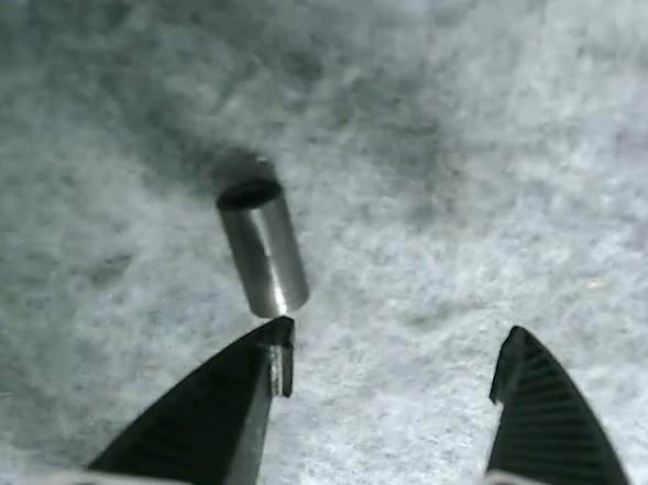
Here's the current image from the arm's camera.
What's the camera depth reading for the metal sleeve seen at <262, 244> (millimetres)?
Around 130 mm.
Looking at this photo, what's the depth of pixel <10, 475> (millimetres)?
Around 207 mm.
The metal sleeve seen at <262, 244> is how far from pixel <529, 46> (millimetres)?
Around 79 mm.
